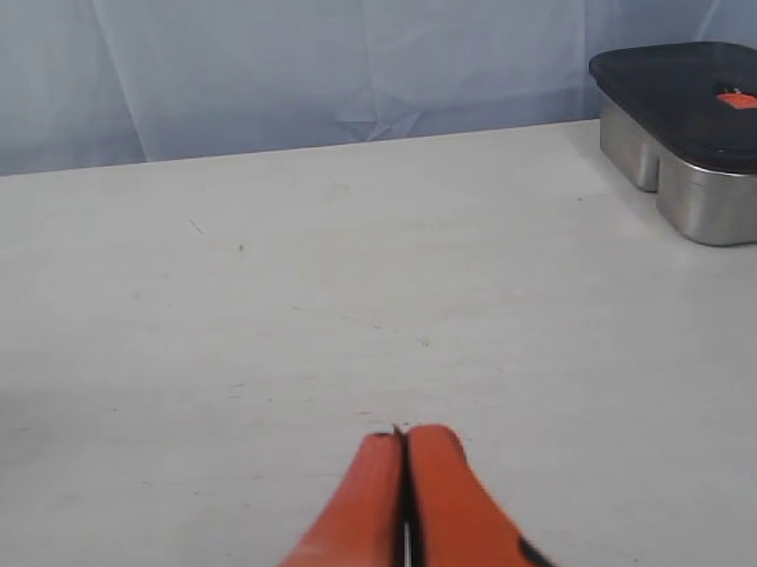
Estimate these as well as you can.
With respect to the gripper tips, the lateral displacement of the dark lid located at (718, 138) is 21.1 cm right.
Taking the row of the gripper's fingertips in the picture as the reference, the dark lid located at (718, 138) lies above it.
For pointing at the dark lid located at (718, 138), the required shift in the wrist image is up.
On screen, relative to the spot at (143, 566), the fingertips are higher.
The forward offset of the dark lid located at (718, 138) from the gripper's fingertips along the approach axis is 35.5 cm.
